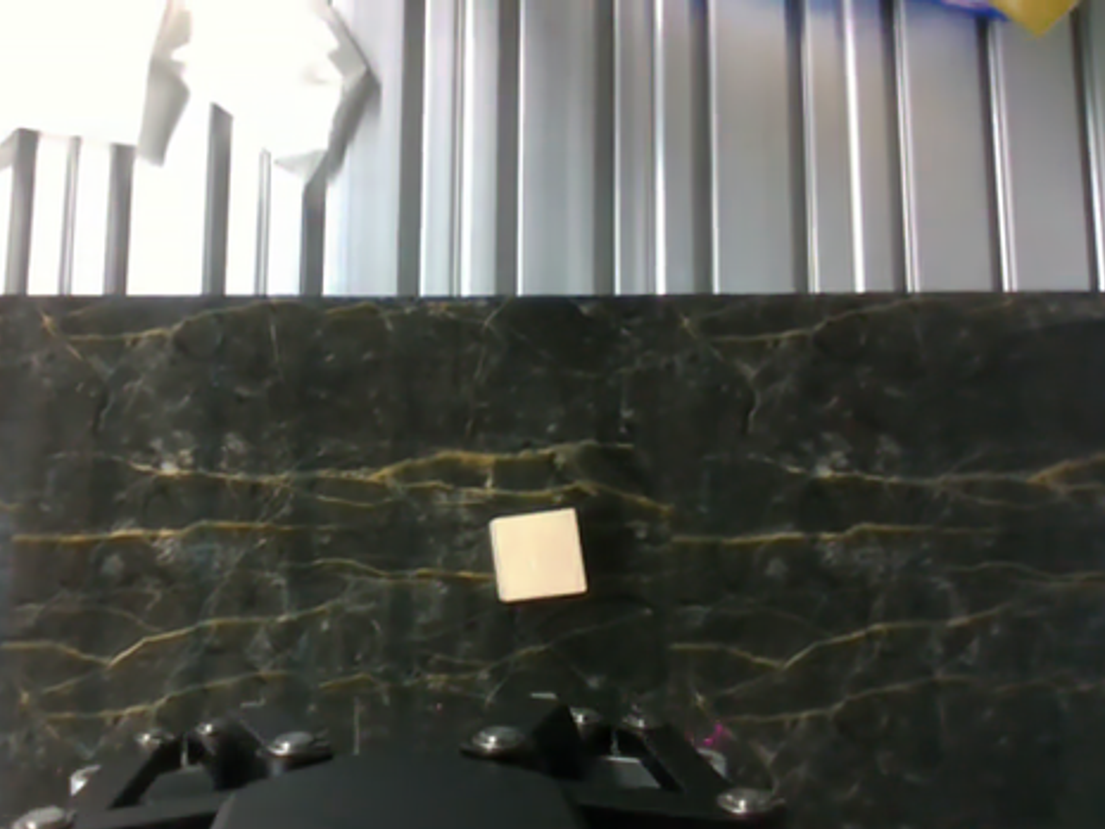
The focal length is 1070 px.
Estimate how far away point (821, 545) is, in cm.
41.9
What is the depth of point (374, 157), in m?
0.446
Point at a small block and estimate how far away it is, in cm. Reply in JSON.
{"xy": [538, 547], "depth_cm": 39.5}
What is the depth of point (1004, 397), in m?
0.427
